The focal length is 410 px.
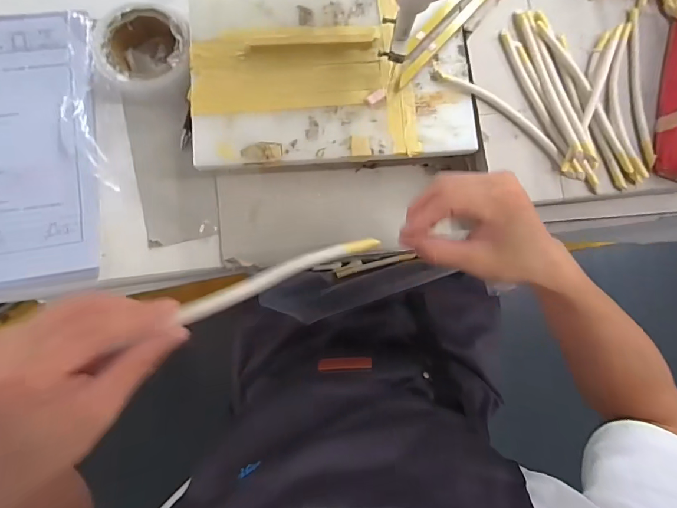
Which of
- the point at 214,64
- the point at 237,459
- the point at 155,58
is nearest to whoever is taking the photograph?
the point at 237,459

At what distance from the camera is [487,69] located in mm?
431

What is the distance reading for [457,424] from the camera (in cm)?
39.7

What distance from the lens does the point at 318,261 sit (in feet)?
1.010

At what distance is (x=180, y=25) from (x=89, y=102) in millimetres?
140

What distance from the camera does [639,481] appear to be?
0.296 meters

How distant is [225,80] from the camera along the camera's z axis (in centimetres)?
42.4

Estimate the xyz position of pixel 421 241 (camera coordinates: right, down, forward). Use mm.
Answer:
(65, -12, 313)

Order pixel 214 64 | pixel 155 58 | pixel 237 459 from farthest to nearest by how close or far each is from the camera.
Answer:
1. pixel 155 58
2. pixel 214 64
3. pixel 237 459

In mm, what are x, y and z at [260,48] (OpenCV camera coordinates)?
(-82, -219, 424)

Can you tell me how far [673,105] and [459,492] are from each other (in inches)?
17.41

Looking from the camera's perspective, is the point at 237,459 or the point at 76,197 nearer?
the point at 237,459

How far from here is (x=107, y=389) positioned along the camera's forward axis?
26.2cm

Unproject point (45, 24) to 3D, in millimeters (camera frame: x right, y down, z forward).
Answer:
(-339, -269, 483)

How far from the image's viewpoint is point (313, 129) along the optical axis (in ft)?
1.399

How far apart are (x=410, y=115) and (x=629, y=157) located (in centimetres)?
24.3

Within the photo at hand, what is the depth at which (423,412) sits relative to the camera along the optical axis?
0.421m

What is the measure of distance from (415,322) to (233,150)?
38.8 cm

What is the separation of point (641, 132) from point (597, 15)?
0.150 meters

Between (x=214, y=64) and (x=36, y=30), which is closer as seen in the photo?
(x=214, y=64)

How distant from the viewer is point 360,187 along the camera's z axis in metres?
0.485

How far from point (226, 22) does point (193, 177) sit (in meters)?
0.172

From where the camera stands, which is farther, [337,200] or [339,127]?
[337,200]
